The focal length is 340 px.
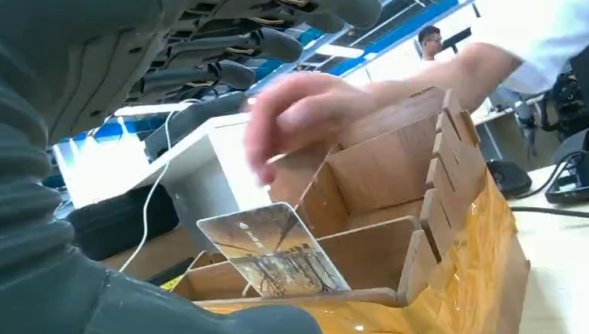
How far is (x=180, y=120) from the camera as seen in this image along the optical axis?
607 mm

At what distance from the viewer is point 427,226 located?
127 millimetres

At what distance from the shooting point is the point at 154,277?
704mm

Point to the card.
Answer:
(272, 251)

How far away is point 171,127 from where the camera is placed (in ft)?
2.03
